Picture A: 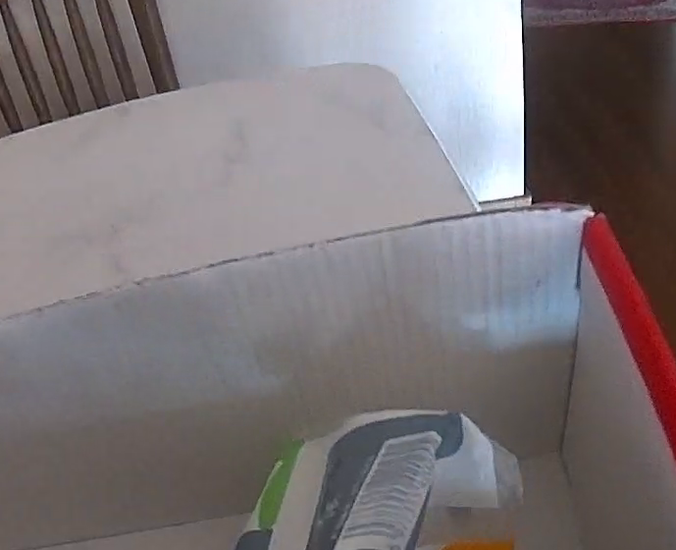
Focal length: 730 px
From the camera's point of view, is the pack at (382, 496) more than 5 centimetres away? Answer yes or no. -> yes
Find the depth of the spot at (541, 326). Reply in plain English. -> The spot at (541, 326) lies at roughly 20.2 centimetres from the camera.
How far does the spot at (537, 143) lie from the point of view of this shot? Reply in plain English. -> From the lens, the spot at (537, 143) is about 174.1 centimetres away.
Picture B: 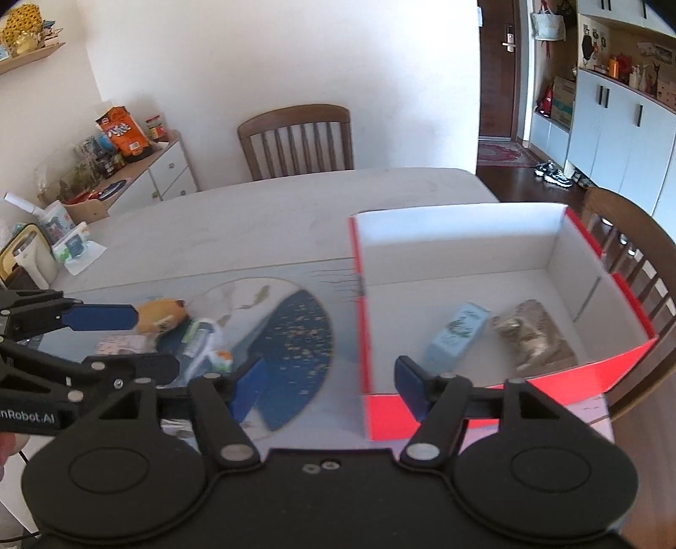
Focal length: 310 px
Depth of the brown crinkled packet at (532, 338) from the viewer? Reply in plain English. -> From where the picture was taken, the brown crinkled packet at (532, 338) is about 26.6 centimetres away.
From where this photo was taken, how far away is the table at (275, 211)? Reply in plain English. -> The scene depth at the table at (275, 211) is 57.1 centimetres.
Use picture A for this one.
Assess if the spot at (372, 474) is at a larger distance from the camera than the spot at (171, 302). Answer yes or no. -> no
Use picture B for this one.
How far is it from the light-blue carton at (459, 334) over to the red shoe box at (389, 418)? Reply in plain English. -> distance from the light-blue carton at (459, 334) to the red shoe box at (389, 418) is roughly 12.7 centimetres
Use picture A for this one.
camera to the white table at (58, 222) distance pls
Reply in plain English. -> From the look of it, the white table at (58, 222) is 41.3 centimetres from the camera.
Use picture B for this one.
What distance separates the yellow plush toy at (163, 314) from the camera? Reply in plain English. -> The yellow plush toy at (163, 314) appears at a camera distance of 37.0 centimetres.
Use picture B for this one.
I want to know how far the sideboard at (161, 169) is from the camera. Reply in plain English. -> The sideboard at (161, 169) sits 102.8 centimetres from the camera.
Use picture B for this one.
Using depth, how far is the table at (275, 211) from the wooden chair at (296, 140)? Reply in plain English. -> The 3D distance between the table at (275, 211) and the wooden chair at (296, 140) comes to 77.8 centimetres.
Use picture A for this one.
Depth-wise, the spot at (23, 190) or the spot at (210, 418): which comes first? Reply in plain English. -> Between the spot at (210, 418) and the spot at (23, 190), the nearer to the camera turns out to be the spot at (210, 418).
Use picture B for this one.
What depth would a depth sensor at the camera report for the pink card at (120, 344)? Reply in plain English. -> From the lens, the pink card at (120, 344) is about 31.4 centimetres away.
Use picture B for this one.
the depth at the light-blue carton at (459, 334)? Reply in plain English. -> The distance from the camera to the light-blue carton at (459, 334) is 29.7 centimetres.
